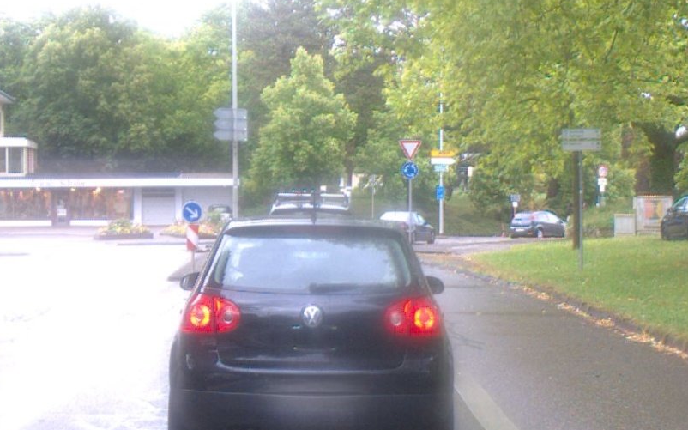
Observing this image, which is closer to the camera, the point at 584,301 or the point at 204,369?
the point at 204,369

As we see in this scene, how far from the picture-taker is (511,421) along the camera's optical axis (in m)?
10.3

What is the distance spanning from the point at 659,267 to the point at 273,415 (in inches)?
846

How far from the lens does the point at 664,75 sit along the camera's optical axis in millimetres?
40108

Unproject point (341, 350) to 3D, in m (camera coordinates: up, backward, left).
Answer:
(-0.72, -7.72, 0.01)

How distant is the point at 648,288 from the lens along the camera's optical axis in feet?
77.5

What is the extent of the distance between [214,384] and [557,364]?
24.4 ft

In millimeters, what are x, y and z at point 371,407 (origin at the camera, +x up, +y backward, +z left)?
(-1009, -7656, -147)

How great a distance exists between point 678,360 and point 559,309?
7339 mm

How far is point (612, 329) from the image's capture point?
63.7ft

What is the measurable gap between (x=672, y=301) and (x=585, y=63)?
1630 cm

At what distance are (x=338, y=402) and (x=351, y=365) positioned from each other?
213 mm

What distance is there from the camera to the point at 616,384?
42.6 ft

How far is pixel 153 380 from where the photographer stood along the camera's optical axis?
40.8 ft

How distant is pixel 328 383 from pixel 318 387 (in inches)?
2.4

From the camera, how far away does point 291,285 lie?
932cm

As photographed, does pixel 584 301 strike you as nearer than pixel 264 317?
No

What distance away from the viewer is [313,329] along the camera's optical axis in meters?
7.76

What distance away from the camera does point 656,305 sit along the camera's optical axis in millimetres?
20725

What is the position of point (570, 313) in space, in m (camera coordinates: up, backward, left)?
(-1.47, -21.80, -3.53)
